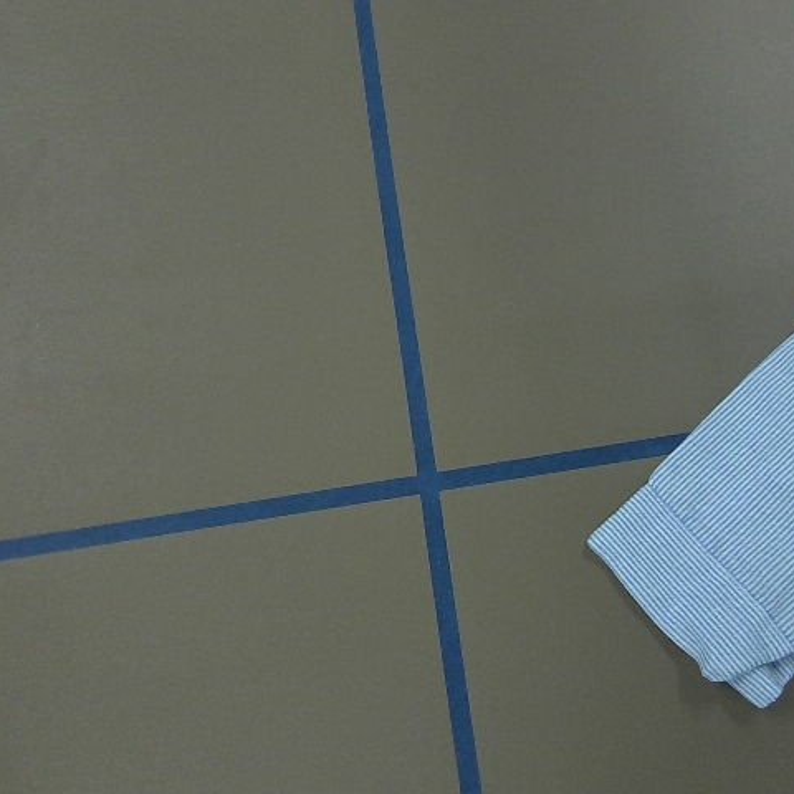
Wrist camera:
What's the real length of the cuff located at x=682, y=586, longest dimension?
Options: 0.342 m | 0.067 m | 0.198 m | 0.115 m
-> 0.115 m
